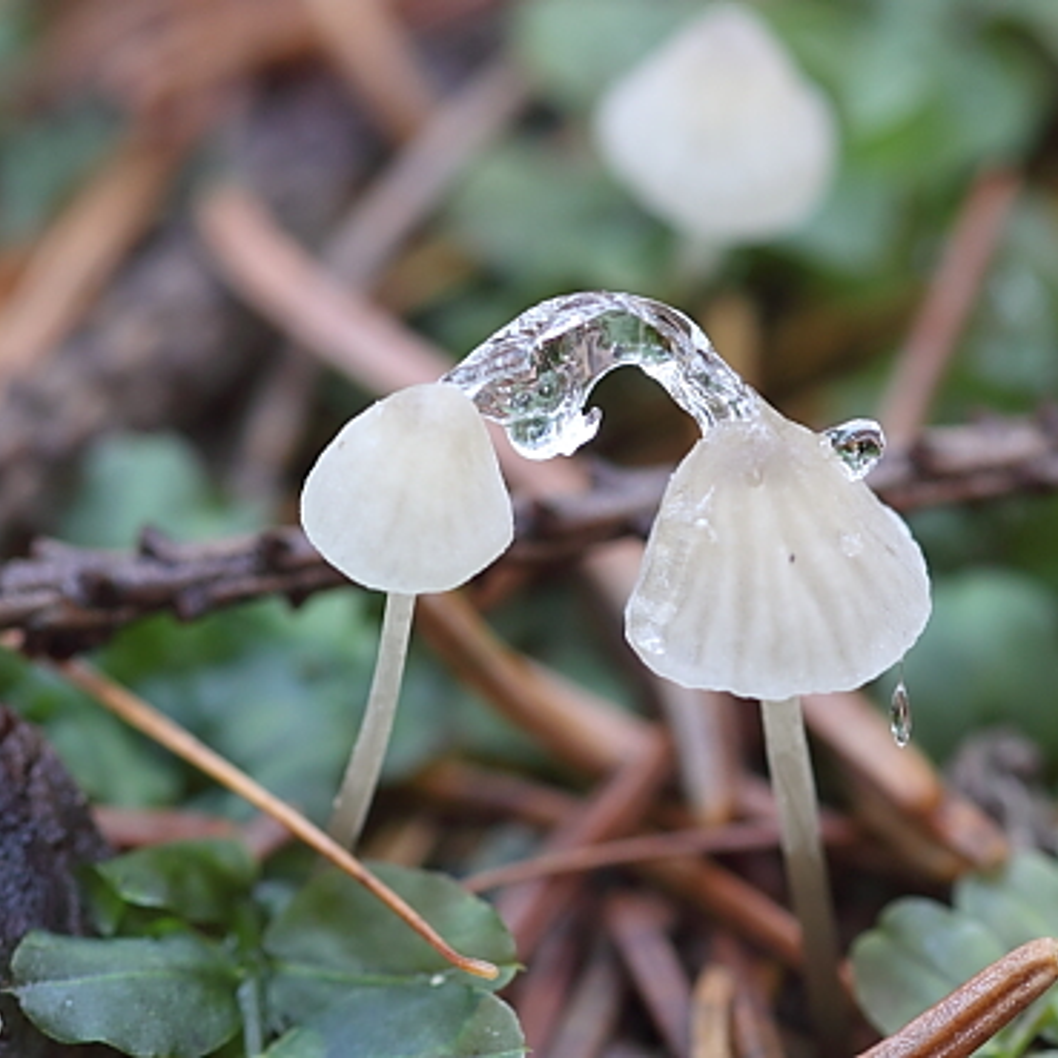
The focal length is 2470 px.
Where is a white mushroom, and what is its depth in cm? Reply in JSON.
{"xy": [781, 617], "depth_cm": 4.7}
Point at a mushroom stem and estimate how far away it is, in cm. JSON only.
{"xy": [374, 723], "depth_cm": 5.2}
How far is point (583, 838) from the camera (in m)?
0.062
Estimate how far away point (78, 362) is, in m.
0.075
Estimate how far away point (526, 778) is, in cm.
6.6
